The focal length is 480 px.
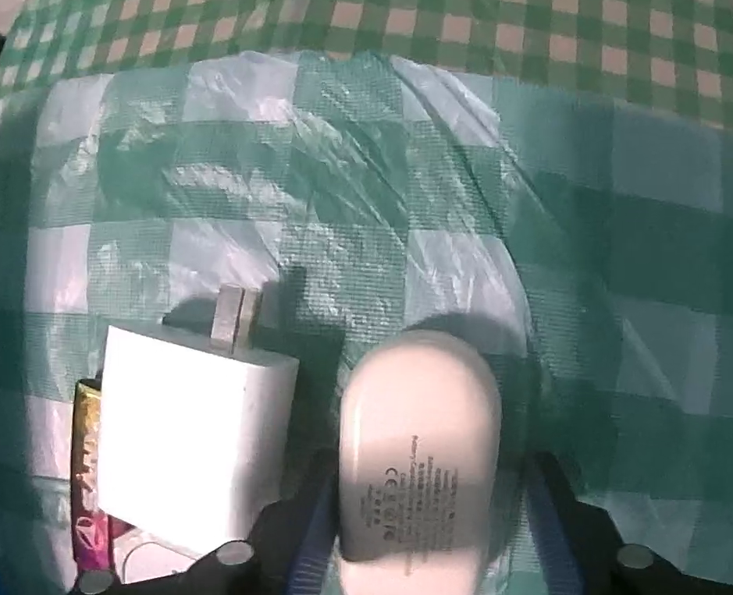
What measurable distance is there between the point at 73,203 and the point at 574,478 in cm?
17.7

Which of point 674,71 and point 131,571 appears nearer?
point 131,571

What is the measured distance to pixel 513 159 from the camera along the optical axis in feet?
0.389

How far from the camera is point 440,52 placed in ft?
1.525

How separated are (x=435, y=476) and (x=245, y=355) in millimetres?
51

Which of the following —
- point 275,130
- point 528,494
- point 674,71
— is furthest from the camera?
point 674,71

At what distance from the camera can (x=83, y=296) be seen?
13.7cm

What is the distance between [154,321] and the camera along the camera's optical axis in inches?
5.23

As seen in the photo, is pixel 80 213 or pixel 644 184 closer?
pixel 644 184

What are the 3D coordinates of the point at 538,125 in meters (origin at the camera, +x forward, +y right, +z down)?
(0.118, 0.045, -0.047)

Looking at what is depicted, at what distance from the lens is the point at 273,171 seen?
0.128m

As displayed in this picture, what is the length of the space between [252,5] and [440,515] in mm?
582

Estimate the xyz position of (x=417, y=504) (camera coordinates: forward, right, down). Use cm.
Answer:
(9.8, 1.0, 4.5)

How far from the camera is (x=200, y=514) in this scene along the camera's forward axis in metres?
0.102

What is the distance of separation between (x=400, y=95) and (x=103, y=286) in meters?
0.105

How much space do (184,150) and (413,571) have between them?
130 millimetres

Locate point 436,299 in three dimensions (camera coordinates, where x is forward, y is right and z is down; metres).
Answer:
(0.120, 0.018, 0.000)

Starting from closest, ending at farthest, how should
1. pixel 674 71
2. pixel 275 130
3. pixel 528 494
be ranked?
pixel 528 494
pixel 275 130
pixel 674 71

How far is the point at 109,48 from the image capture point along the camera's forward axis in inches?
21.46

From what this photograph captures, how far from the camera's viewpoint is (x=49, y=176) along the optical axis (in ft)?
0.465

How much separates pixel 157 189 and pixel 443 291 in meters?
0.090

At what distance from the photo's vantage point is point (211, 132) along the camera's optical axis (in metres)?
0.131
